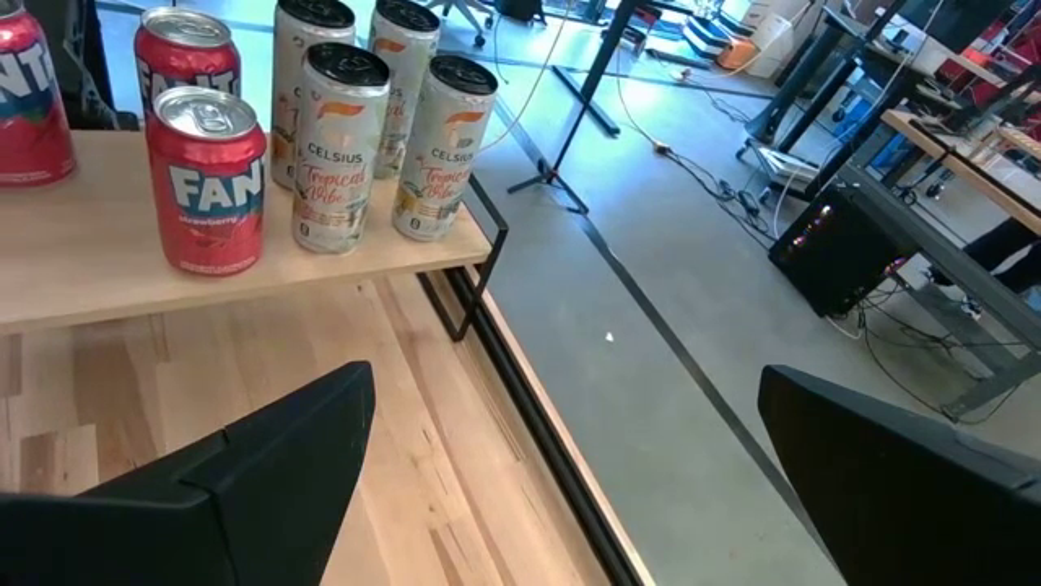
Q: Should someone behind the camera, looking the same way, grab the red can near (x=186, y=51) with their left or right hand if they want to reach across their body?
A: Right.
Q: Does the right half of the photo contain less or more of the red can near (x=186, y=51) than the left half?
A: Less.
